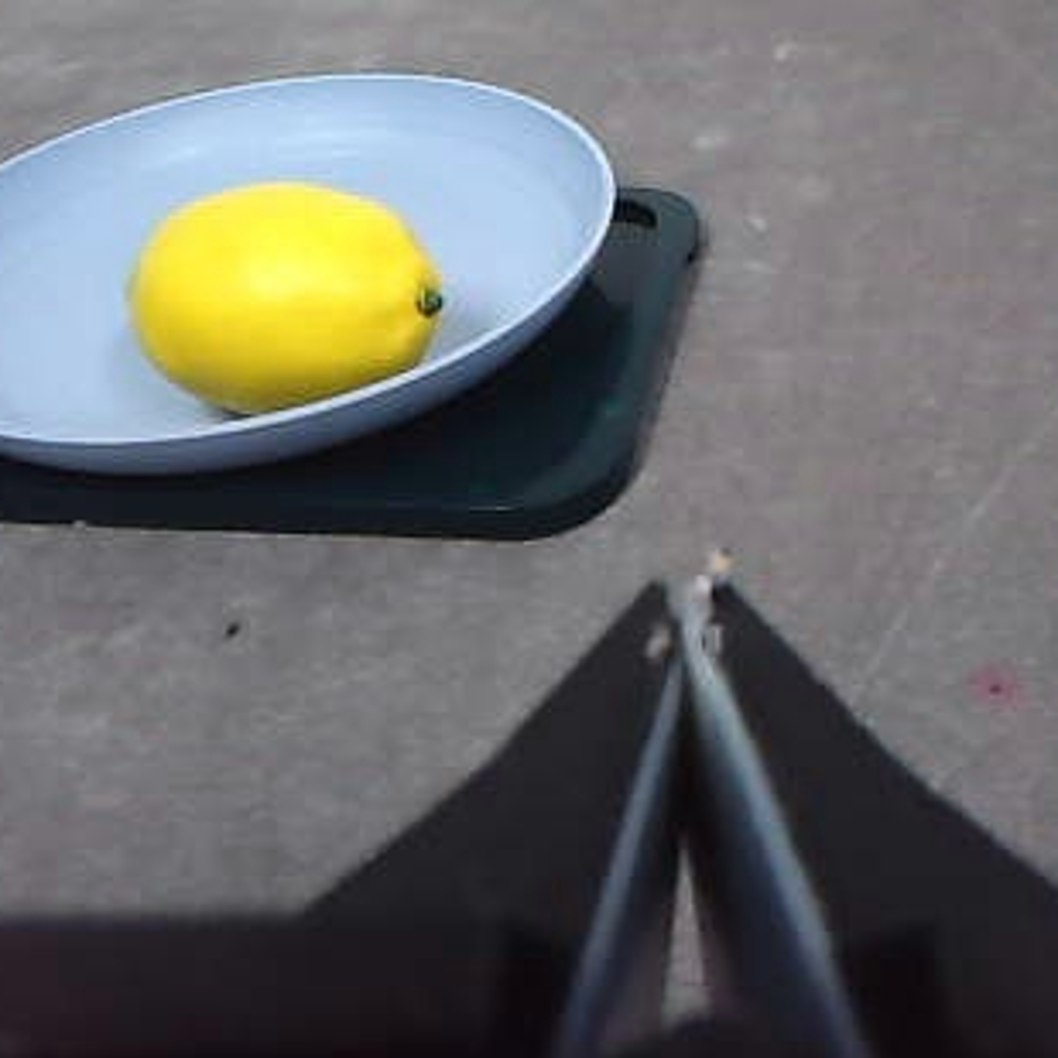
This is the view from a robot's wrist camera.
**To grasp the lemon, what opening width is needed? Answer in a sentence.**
It's about 6.8 cm across.

